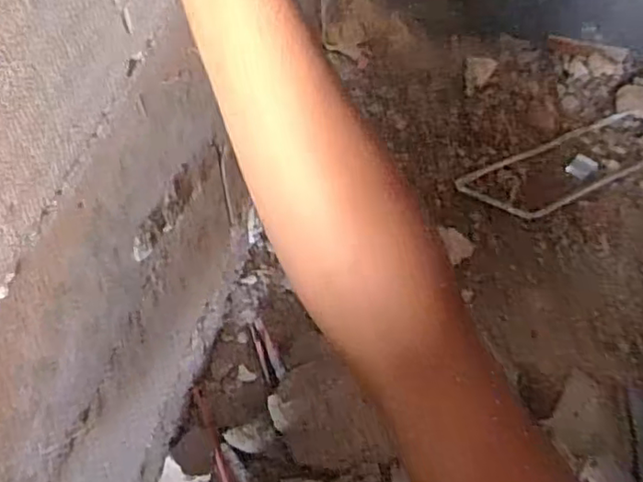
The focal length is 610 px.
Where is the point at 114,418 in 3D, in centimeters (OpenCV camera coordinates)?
(-19.8, 16.7, 57.9)

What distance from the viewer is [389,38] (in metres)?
1.232

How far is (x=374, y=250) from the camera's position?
11.28 inches

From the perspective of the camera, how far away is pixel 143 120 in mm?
499

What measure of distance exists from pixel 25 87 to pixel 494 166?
3.019 ft

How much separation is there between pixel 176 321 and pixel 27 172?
371mm

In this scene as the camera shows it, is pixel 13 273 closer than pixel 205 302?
Yes

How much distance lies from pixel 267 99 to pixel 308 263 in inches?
3.23

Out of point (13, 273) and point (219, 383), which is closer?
point (13, 273)

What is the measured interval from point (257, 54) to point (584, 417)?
841mm

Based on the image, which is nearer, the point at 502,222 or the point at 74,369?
the point at 74,369

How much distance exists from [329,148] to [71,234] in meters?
0.249

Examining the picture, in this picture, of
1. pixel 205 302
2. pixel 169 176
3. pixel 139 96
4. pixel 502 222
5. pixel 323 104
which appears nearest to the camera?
pixel 323 104

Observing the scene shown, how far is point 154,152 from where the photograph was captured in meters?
0.535

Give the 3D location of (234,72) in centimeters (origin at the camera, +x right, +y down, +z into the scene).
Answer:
(-3.8, -7.2, 25.5)

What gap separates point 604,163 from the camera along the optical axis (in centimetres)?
114.7

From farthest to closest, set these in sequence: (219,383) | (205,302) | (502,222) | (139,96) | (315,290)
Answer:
(502,222) → (219,383) → (205,302) → (139,96) → (315,290)

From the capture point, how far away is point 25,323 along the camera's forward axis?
0.401 metres

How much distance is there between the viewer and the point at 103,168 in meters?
0.454

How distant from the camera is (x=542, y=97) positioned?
1217 millimetres

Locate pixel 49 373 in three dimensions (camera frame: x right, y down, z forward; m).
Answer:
(-0.203, 0.098, 0.447)

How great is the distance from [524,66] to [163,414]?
3.075 ft

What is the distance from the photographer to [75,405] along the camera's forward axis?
1.662 ft
